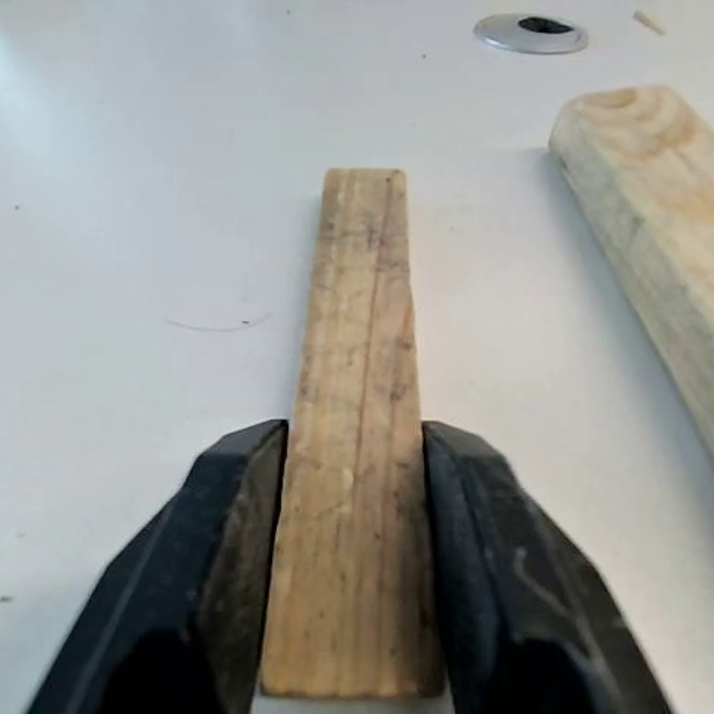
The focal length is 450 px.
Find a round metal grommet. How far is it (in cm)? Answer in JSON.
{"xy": [531, 33], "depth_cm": 24.1}
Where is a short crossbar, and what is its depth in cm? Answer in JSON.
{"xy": [359, 341], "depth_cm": 10.9}
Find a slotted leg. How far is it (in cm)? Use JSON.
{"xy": [687, 281], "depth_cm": 10.7}
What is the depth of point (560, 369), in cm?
12.0
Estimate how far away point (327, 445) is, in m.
0.093
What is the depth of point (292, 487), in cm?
8.8
